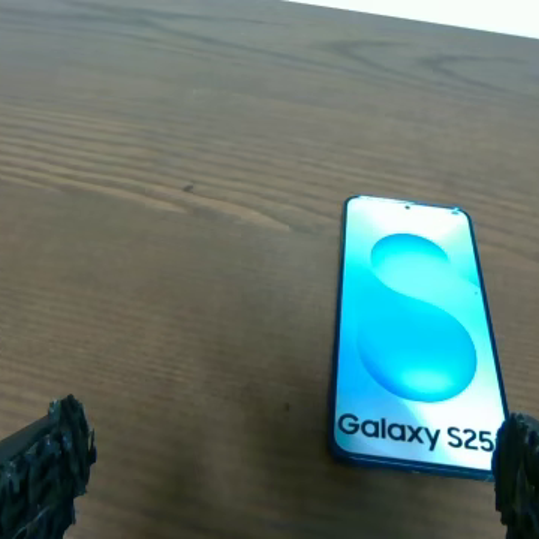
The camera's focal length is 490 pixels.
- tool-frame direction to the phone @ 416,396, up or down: down
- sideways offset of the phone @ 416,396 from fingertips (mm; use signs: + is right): +53
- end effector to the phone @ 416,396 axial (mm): 90
